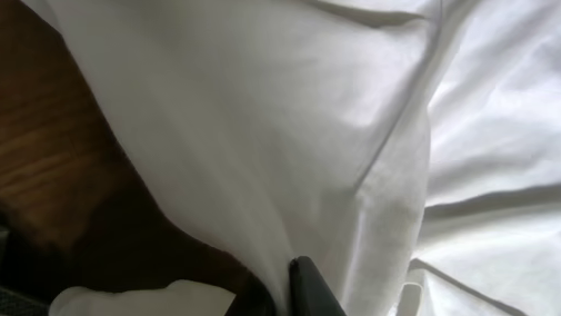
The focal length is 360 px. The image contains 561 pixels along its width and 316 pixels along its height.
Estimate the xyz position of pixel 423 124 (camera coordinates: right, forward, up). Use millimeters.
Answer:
(71, 176, 17)

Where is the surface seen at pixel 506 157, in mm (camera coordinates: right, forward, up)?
(118, 186, 0)

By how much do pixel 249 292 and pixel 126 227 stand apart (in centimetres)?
10.9

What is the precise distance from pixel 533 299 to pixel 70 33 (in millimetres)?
266

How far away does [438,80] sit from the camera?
0.569 ft

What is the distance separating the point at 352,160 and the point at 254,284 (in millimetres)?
110

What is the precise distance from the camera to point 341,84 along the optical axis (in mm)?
169

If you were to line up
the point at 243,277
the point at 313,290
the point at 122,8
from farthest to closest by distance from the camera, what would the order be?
the point at 243,277
the point at 122,8
the point at 313,290

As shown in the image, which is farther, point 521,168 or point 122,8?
point 521,168

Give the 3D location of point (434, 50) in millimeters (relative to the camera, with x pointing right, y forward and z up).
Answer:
(75, 171, 52)

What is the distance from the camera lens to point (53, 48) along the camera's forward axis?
0.150 meters

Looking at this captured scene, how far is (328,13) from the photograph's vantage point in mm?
161

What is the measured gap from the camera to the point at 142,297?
6.43 inches

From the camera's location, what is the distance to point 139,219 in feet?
0.534

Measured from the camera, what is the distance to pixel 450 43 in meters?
0.171

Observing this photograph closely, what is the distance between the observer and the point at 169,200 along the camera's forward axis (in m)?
0.163

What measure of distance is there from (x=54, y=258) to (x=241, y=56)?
121 millimetres

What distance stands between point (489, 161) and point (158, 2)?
178 millimetres

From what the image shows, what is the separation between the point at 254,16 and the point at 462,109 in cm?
11.1

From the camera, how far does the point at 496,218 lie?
0.185 meters

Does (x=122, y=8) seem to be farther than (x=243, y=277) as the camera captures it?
No

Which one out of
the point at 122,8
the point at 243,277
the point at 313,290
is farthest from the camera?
the point at 243,277
